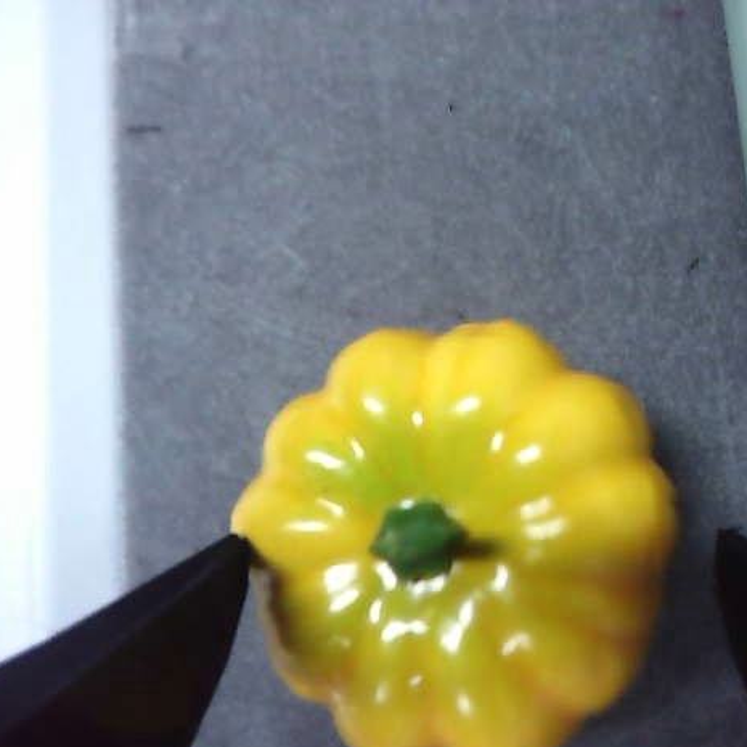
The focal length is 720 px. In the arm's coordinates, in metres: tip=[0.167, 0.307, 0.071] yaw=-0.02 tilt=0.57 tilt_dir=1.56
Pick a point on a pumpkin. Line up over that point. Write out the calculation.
Pumpkin: at (458, 538)
Going straight down, the gripper lands at: (487, 557)
Error right in the picture ~ -0.005 m
Error up in the picture ~ 0.003 m
Picture right, in the arm's axes = (cos(yaw), sin(yaw)) = (cos(-0.02), sin(-0.02)) = (1.000, -0.020)
Picture up, in the arm's axes = (-sin(yaw), cos(yaw)) = (0.020, 1.000)
Move = error right * picture right + error up * picture up = -0.005 * (1.000, -0.020) + 0.003 * (0.020, 1.000) = (-0.005, 0.003) m
New position = tip + move = (0.167, 0.307) + (-0.005, 0.003) = (0.162, 0.310) m
Length of the move = sqrt((-0.005)**2 + 0.003**2) = 0.006 m
Lined up already (within 0.02 m)? 0.006 < 0.02, so yes
